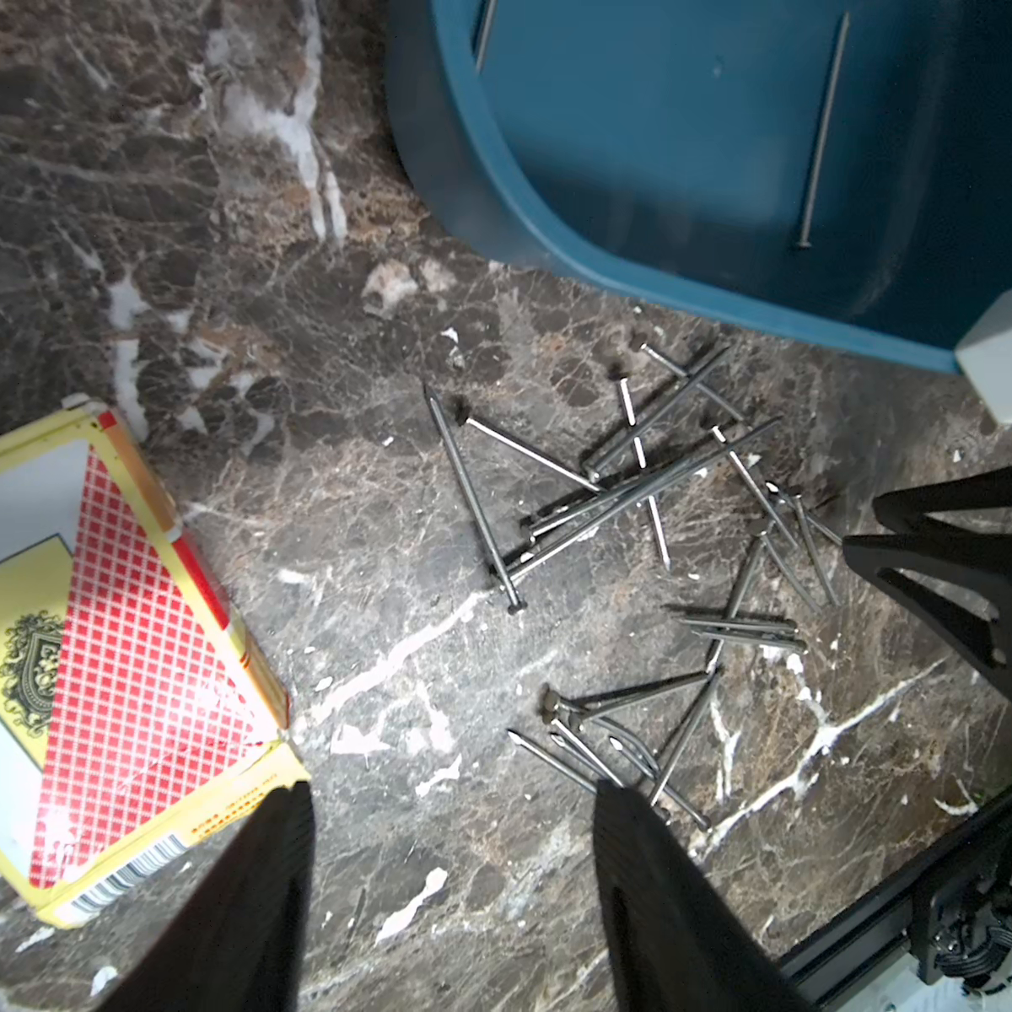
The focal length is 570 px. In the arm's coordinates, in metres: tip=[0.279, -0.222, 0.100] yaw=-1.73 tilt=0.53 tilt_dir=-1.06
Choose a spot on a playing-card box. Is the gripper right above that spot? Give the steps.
Playing-card box: at (8, 605)
Spot straight below the gripper: (338, 630)
Gap right in the picture ~ -0.075 m
Gap up in the picture ~ 0.023 m
Picture right, in the arm's axes = (cos(yaw), sin(yaw)) = (cos(-1.73), sin(-1.73)) = (-0.159, -0.987)
Picture up, in the arm's axes = (-sin(yaw), cos(yaw)) = (0.987, -0.159)
Move = gap right * picture right + gap up * picture up = -0.075 * (-0.159, -0.987) + 0.023 * (0.987, -0.159) = (0.035, 0.070) m
Target = tip + move = (0.279, -0.222) + (0.035, 0.070) = (0.314, -0.152) m
Distance to move = sqrt(0.035**2 + 0.070**2) = 0.078 m
Lined up (within 0.02 m)? 0.078 >= 0.02, so no
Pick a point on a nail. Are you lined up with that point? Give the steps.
Nail: at (434, 406)
Spot straight below the gripper: (338, 630)
Gap right in the picture ~ 0.030 m
Gap up in the picture ~ 0.063 m
Picture right, in the arm's axes = (cos(yaw), sin(yaw)) = (cos(-1.73), sin(-1.73)) = (-0.159, -0.987)
Picture up, in the arm's axes = (-sin(yaw), cos(yaw)) = (0.987, -0.159)
Move = gap right * picture right + gap up * picture up = 0.030 * (-0.159, -0.987) + 0.063 * (0.987, -0.159) = (0.057, -0.040) m
Target = tip + move = (0.279, -0.222) + (0.057, -0.040) = (0.336, -0.262) m
Distance to move = sqrt(0.057**2 + (-0.040)**2) = 0.070 m
Lined up (within 0.02 m)? 0.070 >= 0.02, so no
